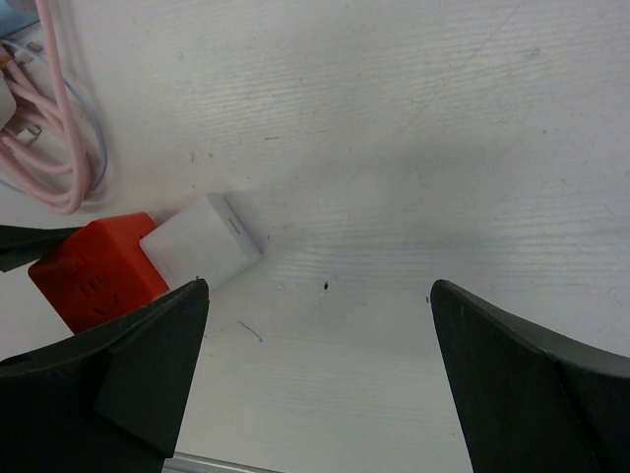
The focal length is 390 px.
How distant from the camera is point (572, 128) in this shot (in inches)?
7.63

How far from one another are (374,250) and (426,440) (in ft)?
0.473

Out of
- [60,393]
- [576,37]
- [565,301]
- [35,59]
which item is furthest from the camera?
[35,59]

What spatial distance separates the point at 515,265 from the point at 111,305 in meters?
0.241

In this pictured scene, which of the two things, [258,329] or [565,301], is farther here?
[258,329]

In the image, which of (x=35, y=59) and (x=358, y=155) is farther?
(x=35, y=59)

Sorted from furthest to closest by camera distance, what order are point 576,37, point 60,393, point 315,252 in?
point 315,252 > point 576,37 > point 60,393

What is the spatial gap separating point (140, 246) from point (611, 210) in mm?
272

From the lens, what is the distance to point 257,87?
0.240 metres

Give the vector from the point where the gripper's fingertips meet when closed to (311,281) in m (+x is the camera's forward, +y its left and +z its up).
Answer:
(0.117, 0.006, -0.009)

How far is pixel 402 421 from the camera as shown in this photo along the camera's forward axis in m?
0.274

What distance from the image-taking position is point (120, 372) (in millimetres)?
86

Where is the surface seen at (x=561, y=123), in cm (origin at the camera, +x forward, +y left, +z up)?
(19.5, -12.1, 6.0)

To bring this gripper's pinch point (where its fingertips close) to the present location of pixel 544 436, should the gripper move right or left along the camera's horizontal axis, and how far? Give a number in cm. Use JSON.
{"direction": "right", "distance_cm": 4.4}

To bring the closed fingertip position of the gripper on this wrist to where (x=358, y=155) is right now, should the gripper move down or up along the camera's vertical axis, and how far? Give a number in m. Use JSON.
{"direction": "up", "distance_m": 0.070}

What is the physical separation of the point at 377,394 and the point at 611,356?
21.6 cm

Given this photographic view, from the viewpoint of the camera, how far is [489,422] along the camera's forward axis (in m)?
0.098

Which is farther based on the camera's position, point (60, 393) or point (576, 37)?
point (576, 37)

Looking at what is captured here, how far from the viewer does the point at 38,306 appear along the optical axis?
37.0cm

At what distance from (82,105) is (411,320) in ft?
0.934

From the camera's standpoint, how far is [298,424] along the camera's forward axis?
0.306m

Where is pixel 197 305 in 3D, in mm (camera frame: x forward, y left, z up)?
(138, 45, -23)

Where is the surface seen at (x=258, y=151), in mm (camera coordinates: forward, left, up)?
(252, 42, 59)

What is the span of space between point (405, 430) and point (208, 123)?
9.99 inches

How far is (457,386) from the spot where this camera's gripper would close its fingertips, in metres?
0.059

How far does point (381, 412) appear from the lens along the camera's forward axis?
0.278 meters

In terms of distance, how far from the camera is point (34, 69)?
0.956ft
